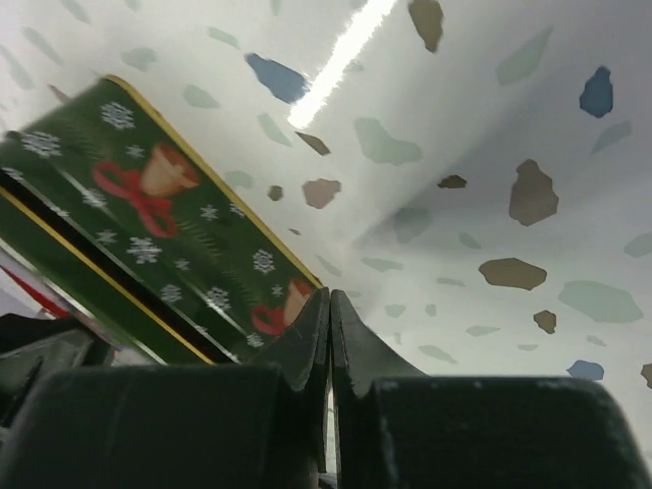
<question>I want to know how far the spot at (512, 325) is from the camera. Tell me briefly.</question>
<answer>Roughly 15.5 cm.</answer>
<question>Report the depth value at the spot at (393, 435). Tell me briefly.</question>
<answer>Roughly 3.0 cm.</answer>
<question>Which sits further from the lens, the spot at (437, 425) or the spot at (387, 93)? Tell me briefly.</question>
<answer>The more distant is the spot at (387, 93).</answer>
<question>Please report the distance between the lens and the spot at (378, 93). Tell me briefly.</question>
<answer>About 11.1 cm from the camera.</answer>
